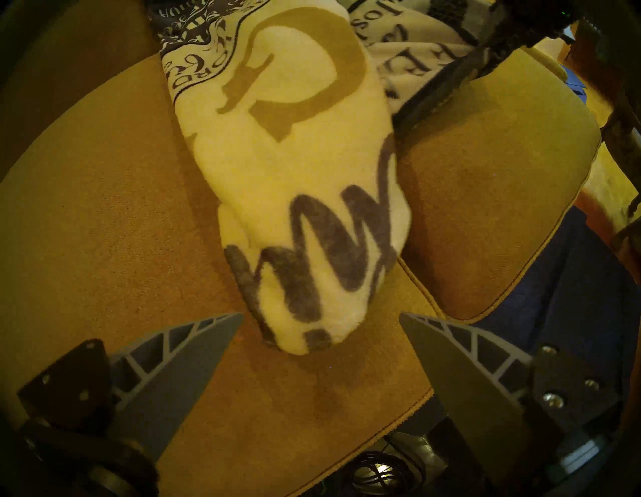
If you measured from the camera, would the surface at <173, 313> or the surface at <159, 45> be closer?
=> The surface at <173, 313>, I think.
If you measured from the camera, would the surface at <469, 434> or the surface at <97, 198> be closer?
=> The surface at <469, 434>, I think.
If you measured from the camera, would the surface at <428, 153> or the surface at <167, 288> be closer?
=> The surface at <167, 288>, I think.
